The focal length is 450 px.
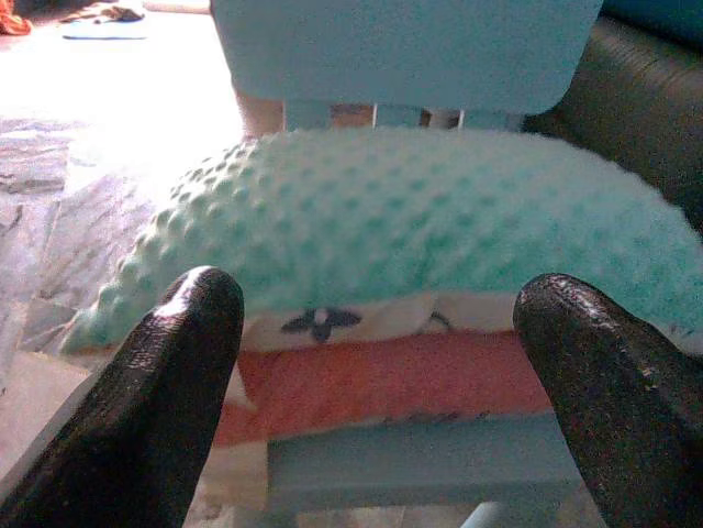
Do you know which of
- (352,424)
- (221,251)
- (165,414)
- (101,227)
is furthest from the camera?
(101,227)

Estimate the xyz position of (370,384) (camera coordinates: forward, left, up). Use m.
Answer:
(0.308, -0.009, -0.084)

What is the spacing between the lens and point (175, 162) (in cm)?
131.0

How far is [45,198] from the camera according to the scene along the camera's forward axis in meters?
1.13

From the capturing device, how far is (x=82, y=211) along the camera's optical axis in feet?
3.60

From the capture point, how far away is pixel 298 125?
0.47 meters

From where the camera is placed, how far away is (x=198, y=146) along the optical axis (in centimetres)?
139.2

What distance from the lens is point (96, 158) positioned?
129.7 centimetres

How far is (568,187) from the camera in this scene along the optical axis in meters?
0.30

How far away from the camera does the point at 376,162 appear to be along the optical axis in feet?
1.05

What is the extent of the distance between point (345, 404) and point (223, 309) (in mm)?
235

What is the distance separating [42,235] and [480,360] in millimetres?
1080

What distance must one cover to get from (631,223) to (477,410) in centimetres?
16.7

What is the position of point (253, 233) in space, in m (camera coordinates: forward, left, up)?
(0.269, 0.063, 0.017)

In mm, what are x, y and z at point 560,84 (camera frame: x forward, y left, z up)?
(467, -213, 186)

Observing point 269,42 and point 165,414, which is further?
point 269,42

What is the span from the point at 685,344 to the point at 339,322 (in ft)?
0.71

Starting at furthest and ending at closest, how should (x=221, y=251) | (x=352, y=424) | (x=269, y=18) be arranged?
(x=269, y=18) > (x=352, y=424) > (x=221, y=251)

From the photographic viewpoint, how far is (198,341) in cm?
7.9

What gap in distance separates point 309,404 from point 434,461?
12.5 cm

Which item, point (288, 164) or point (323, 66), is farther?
point (323, 66)

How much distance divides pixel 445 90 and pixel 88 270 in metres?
0.84

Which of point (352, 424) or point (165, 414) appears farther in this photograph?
point (352, 424)
